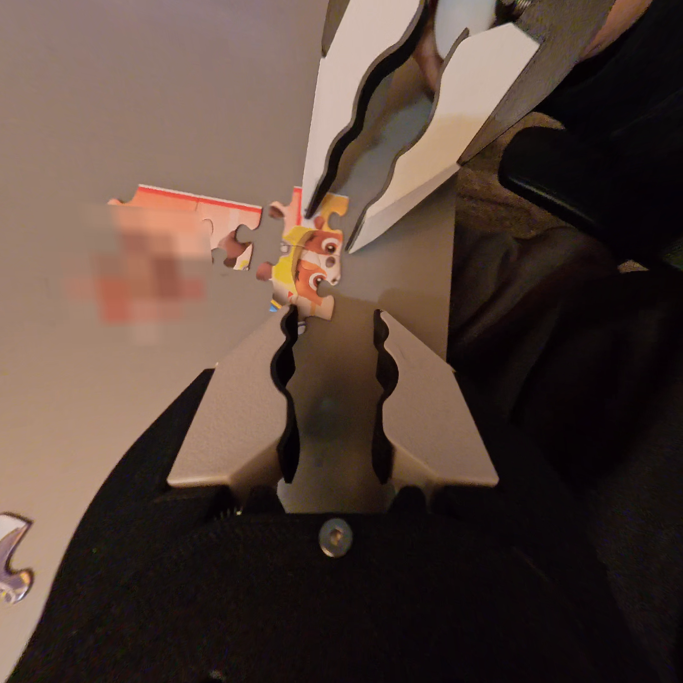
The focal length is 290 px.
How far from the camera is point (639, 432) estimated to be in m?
0.125

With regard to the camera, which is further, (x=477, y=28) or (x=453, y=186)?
(x=453, y=186)

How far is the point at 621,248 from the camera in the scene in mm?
276

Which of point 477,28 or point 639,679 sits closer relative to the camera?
point 639,679

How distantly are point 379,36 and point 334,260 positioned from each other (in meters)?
0.091

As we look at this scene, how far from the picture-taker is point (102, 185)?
0.154 m

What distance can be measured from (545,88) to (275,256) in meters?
0.131

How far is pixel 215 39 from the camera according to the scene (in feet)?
0.589

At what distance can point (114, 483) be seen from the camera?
6.2cm

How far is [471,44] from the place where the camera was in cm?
10.4

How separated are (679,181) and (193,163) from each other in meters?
0.334

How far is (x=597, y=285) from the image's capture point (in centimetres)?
19.4

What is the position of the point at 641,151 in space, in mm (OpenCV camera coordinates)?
(212, -134, 204)

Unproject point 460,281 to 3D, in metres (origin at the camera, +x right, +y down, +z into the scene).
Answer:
(0.107, -0.054, 0.260)

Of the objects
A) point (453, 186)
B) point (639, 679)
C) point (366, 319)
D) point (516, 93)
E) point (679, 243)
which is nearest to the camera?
point (639, 679)

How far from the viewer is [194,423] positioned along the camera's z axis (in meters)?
0.075

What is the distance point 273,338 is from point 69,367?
0.350ft

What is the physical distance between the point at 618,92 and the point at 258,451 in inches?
10.92

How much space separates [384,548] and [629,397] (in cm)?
15.2

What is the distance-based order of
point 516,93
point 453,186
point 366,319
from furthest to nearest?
1. point 453,186
2. point 366,319
3. point 516,93

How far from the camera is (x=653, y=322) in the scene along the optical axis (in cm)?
14.7

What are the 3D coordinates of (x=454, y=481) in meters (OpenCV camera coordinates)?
(0.025, 0.031, 0.063)

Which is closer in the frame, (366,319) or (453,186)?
(366,319)
